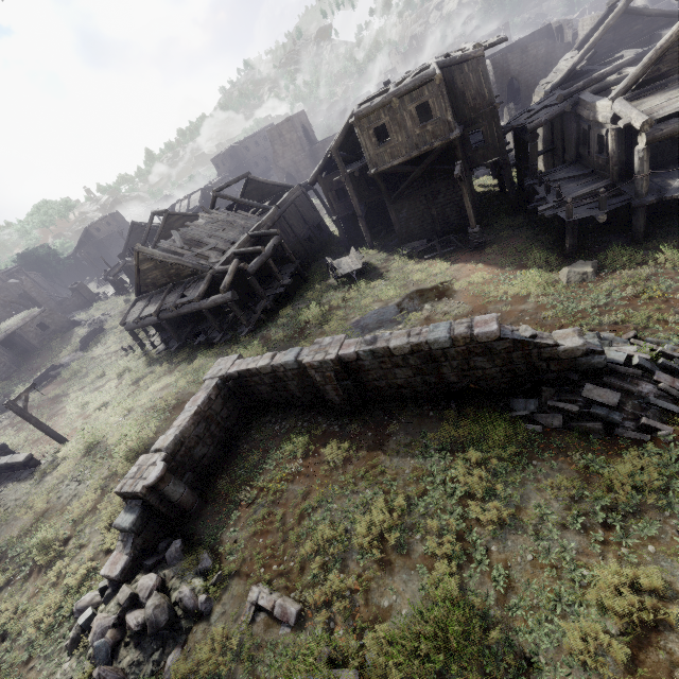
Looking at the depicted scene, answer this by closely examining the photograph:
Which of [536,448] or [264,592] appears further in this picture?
[536,448]

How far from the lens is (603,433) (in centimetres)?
806

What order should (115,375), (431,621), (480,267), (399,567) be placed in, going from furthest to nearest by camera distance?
(115,375)
(480,267)
(399,567)
(431,621)

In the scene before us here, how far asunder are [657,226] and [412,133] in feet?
39.7

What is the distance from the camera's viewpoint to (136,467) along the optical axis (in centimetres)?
1077

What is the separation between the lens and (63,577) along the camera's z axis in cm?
1066

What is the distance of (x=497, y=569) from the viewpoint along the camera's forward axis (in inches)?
264

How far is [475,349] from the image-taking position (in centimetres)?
940

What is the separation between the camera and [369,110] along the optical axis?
1798cm

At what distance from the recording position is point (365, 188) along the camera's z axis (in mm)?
24922

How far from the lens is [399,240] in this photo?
2412 cm

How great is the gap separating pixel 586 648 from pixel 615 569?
1.36 meters

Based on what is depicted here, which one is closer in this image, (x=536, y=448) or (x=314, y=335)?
(x=536, y=448)

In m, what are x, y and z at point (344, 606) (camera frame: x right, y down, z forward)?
(0.10, 5.58, 7.10)

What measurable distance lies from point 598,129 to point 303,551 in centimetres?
2012

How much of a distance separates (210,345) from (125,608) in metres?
15.8

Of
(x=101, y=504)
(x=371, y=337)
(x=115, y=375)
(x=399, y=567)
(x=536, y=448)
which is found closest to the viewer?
(x=399, y=567)

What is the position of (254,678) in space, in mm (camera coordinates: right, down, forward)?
(-1687, 6697, 6707)

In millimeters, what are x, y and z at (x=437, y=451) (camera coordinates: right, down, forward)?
(2710, 3091, 9375)

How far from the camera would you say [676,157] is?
13.9 meters

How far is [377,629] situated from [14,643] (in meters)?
10.4

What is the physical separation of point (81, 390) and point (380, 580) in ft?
84.7

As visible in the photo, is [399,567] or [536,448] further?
[536,448]
